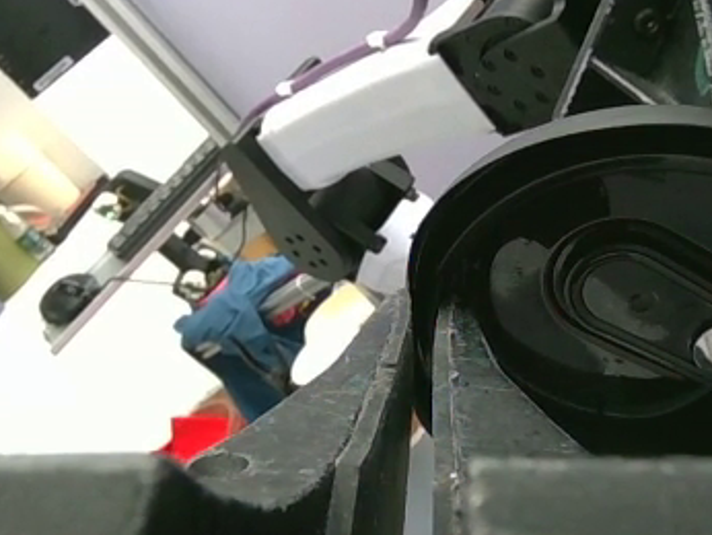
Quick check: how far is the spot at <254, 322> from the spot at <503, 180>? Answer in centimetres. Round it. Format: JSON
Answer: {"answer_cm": 123}
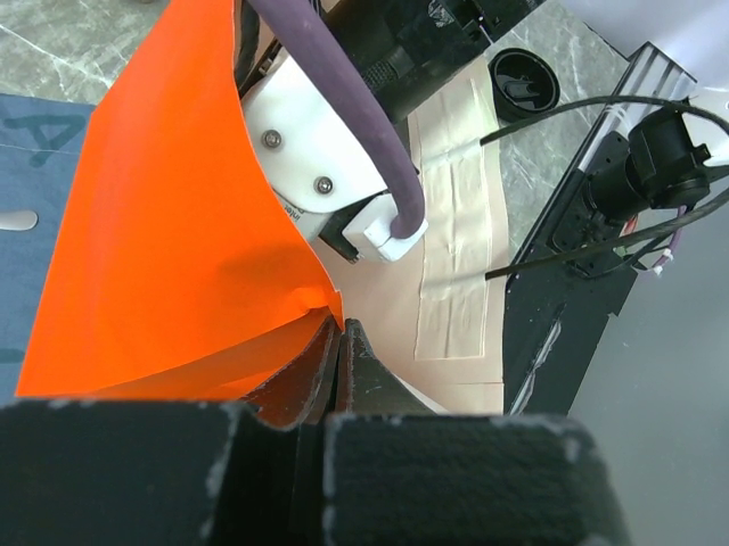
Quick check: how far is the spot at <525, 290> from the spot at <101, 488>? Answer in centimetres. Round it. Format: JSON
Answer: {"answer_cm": 47}
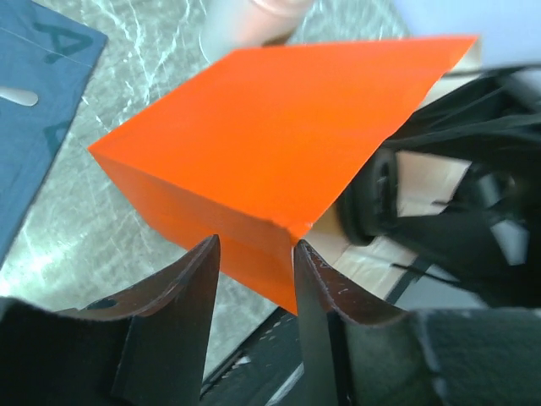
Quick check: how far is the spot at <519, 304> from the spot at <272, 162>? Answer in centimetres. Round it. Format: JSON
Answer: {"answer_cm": 15}
